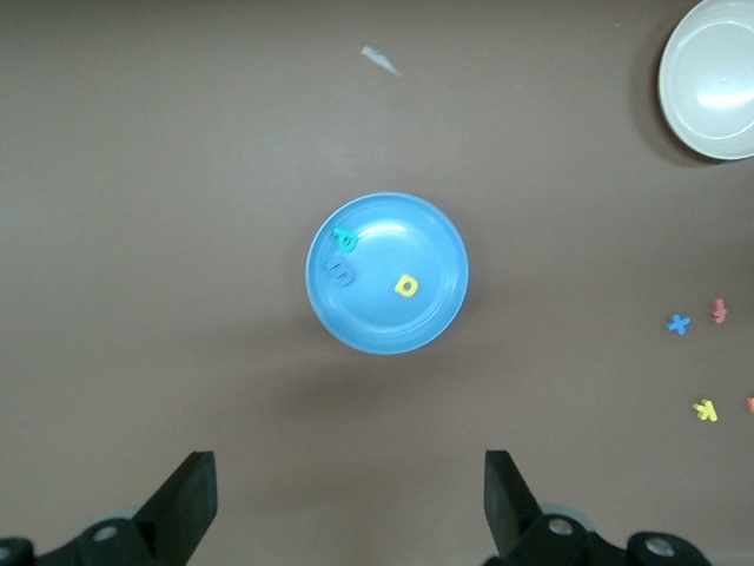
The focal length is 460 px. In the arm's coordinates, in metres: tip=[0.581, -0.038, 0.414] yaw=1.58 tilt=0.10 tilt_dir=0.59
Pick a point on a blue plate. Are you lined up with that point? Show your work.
Blue plate: pixel (385, 262)
Going straight down, the gripper lands at: (354, 282)
Offset right in the picture: about 0.038 m
Offset up in the picture: about 0.024 m
Picture right, in the arm's axes = (cos(yaw), sin(yaw)) = (cos(1.58), sin(1.58)) = (-0.009, 1.000)
Picture up, in the arm's axes = (-sin(yaw), cos(yaw)) = (-1.000, -0.009)
Move = offset right * picture right + offset up * picture up = 0.038 * (-0.009, 1.000) + 0.024 * (-1.000, -0.009) = (-0.024, 0.038) m
New position = tip + move = (0.581, -0.038) + (-0.024, 0.038) = (0.557, 0.000) m
Distance to move = sqrt((-0.024)^2 + 0.038^2) = 0.045 m
Lined up (within 0.02 m)? 0.045 >= 0.02, so no
